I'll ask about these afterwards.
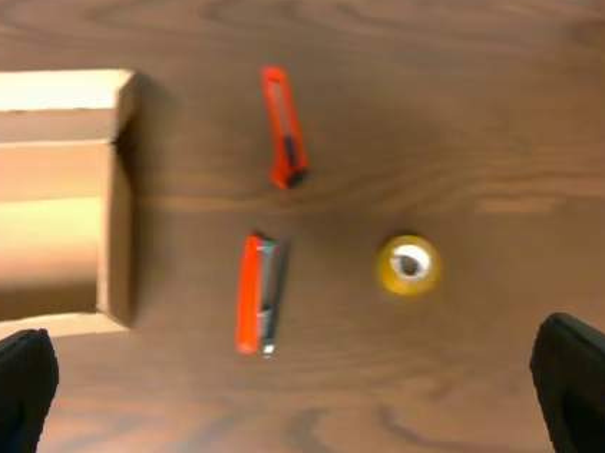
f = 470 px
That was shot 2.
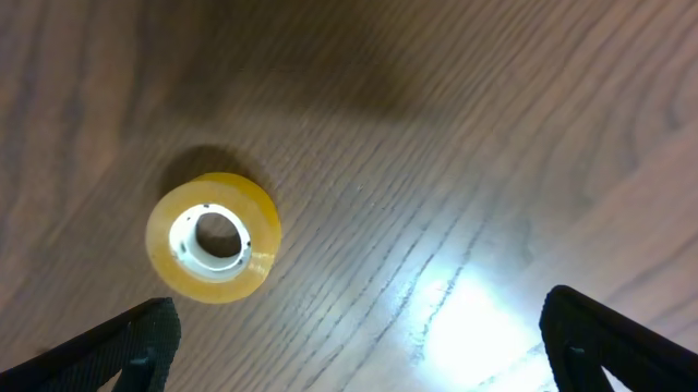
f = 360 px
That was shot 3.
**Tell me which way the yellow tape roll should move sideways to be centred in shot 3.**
right

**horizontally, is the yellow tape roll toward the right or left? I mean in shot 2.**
right

